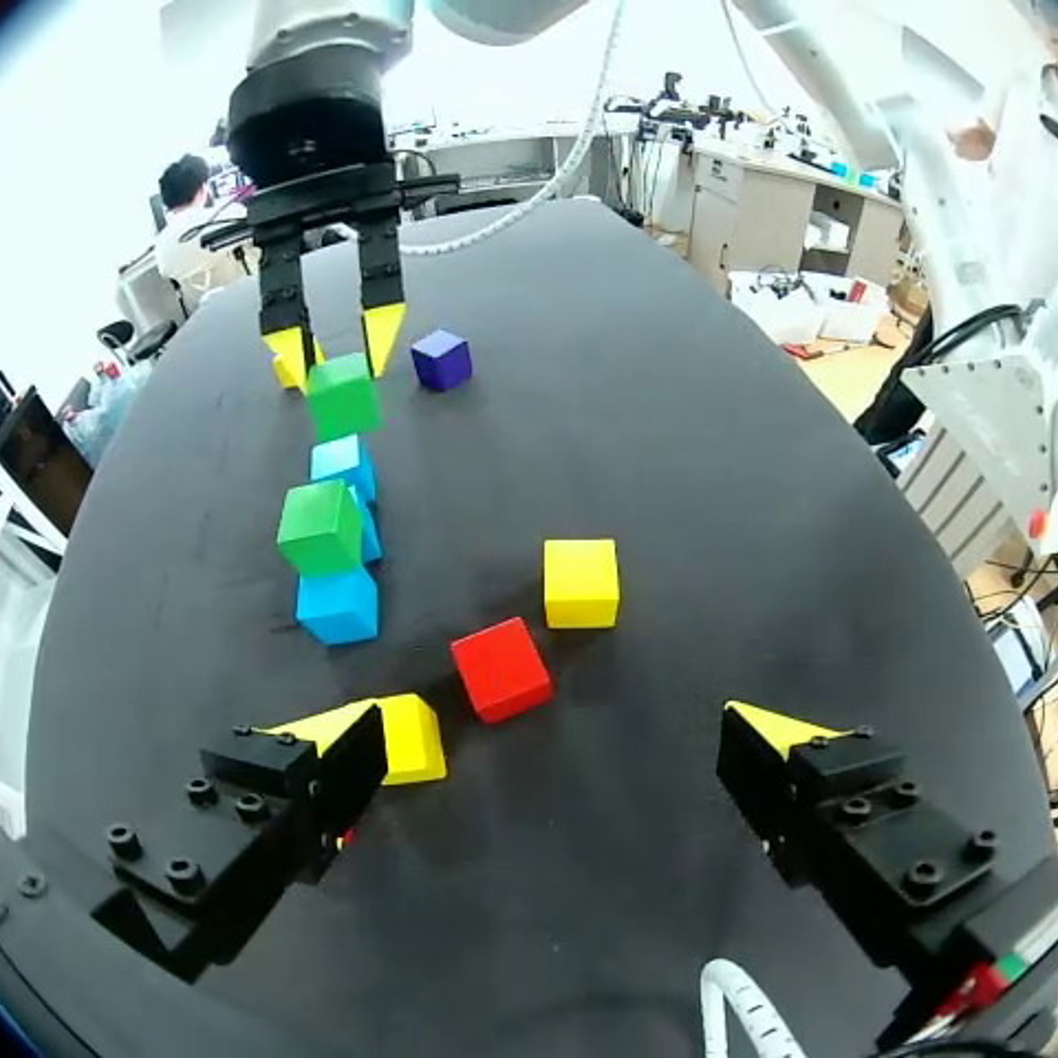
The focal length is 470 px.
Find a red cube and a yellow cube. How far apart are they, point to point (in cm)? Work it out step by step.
Red cube: at (508, 682), depth ≈ 16.8 cm
Yellow cube: at (580, 567), depth ≈ 19.4 cm
Difference across the image ≈ 5.1 cm
Depth difference = 19.4 - 16.8 = 2.6 cm
Distance = sqrt(difference across the image^2 + depth difference^2) = sqrt(5.1^2 + 2.6^2) = 5.7 cm
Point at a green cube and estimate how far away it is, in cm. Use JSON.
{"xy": [320, 523], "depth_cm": 17.6}
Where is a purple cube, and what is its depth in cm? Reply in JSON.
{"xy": [444, 353], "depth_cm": 29.3}
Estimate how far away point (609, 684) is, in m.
0.194
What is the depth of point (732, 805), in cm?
15.8
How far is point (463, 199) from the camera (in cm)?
216.8
